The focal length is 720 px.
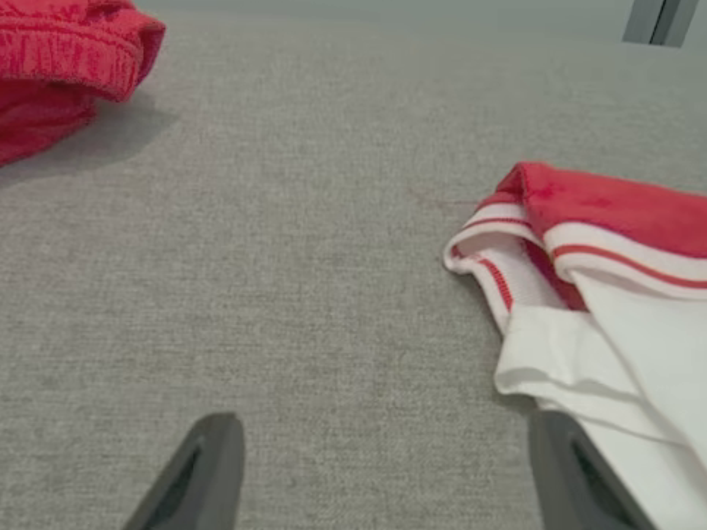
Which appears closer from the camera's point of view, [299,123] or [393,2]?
[299,123]

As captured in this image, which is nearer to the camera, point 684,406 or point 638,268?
point 684,406

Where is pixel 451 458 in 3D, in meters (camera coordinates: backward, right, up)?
(-0.161, 0.022, -0.045)

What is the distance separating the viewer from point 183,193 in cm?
23.7

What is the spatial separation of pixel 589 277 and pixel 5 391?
147 mm

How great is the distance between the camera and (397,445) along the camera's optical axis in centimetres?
16.4

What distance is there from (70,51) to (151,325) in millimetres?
92

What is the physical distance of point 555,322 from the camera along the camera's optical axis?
0.584ft

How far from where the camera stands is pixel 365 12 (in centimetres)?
66.4

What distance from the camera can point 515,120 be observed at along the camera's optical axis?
0.953 ft

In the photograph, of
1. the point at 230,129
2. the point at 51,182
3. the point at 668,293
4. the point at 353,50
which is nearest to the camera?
the point at 668,293

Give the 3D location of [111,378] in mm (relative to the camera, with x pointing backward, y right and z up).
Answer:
(-176, -58, -28)

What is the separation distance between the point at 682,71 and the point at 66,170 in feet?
0.907

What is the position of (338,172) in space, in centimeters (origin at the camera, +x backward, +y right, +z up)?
(-25.2, -0.5, 3.1)

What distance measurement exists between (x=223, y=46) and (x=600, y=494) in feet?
0.959

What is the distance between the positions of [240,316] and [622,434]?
0.330 ft

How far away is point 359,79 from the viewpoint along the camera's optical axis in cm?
31.4

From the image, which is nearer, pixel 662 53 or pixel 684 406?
pixel 684 406

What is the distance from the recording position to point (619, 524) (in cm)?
7.5

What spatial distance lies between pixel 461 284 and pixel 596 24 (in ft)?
1.829

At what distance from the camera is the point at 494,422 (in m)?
0.170

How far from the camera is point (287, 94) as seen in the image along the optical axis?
298 mm

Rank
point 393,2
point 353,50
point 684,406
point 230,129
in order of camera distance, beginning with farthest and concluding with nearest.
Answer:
1. point 393,2
2. point 353,50
3. point 230,129
4. point 684,406
